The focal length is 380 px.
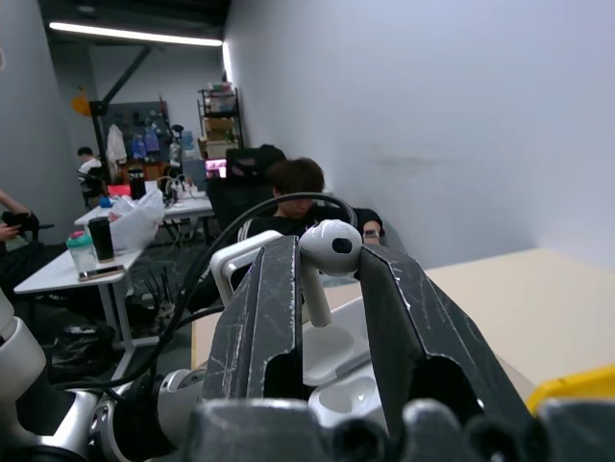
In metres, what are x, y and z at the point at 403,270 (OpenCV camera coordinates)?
(0.020, 0.008, 0.077)

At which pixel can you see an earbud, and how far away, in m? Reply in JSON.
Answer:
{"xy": [326, 256], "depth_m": 0.098}

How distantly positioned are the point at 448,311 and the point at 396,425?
23 mm

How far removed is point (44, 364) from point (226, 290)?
190 mm

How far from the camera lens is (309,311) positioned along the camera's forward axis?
0.125 metres

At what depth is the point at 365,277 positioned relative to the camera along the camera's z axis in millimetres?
94

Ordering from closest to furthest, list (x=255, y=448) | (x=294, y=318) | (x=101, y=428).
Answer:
1. (x=255, y=448)
2. (x=294, y=318)
3. (x=101, y=428)

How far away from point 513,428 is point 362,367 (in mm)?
144

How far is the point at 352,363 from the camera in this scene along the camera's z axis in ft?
0.617

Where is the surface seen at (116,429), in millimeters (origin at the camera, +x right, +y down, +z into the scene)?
(-138, 149, 279)

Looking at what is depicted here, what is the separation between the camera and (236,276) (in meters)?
0.204

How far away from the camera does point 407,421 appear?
0.051 metres

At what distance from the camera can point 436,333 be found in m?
0.063

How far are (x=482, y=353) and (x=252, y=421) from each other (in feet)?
0.128

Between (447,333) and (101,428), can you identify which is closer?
(447,333)

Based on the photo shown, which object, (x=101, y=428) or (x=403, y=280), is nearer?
(x=403, y=280)

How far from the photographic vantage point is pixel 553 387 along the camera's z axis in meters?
0.328

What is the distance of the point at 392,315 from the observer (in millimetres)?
71
